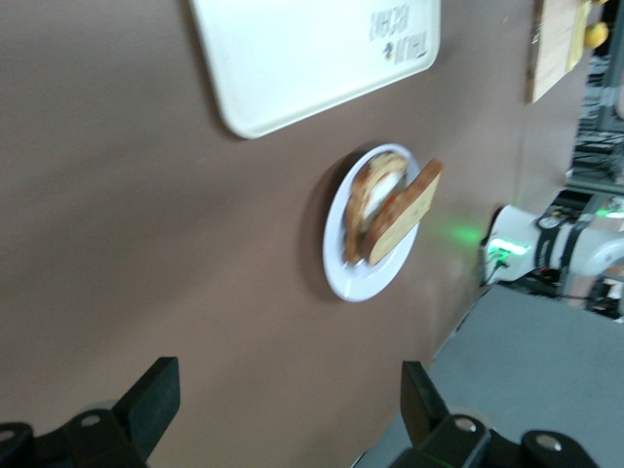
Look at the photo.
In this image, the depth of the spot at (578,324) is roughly 39.8 inches.
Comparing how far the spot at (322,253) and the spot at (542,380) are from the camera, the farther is the spot at (542,380).
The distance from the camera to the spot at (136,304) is 13.2 inches.
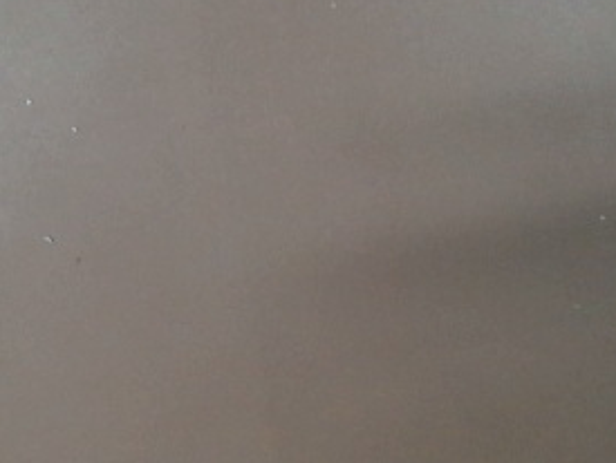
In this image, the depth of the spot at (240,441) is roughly 22.1 inches.
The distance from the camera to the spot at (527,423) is 22.6 inches.
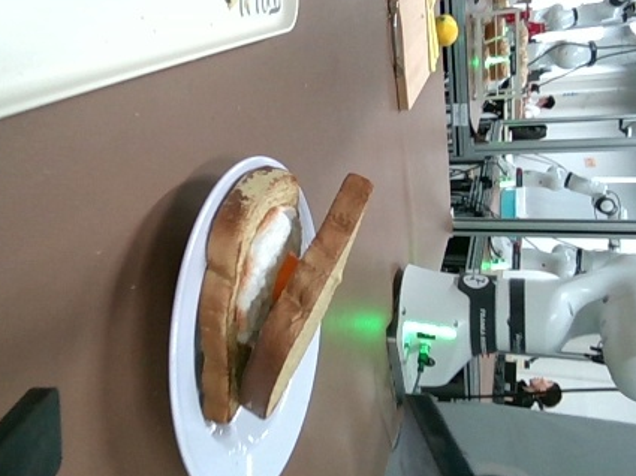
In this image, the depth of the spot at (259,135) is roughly 17.6 inches.
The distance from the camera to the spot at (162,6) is 12.4 inches.
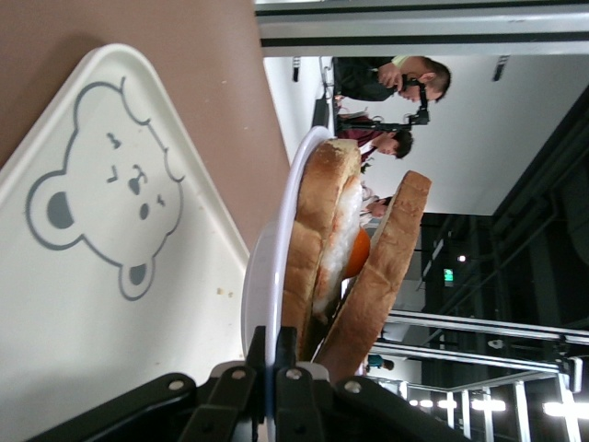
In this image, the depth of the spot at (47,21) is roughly 6.0 inches.
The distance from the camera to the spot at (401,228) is 7.6 inches.
